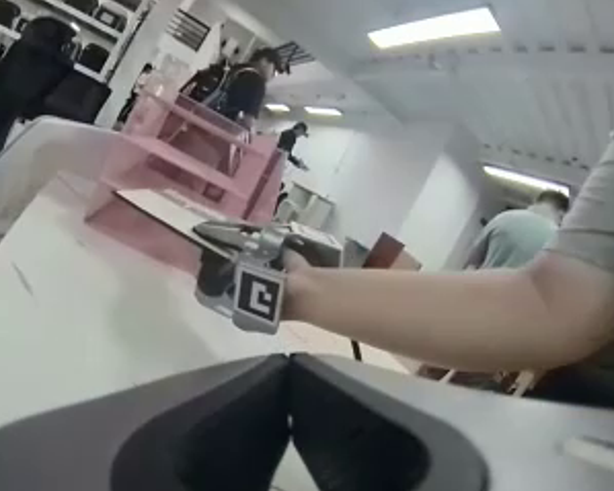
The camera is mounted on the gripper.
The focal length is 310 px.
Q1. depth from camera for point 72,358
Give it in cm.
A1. 24.0 cm

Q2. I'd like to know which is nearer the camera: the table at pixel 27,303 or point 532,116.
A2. the table at pixel 27,303

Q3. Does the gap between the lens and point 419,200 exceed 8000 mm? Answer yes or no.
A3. no

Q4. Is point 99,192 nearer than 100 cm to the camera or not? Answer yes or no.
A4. yes

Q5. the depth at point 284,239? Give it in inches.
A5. 13.7 in

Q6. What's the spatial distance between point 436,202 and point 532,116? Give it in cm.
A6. 169.3 cm

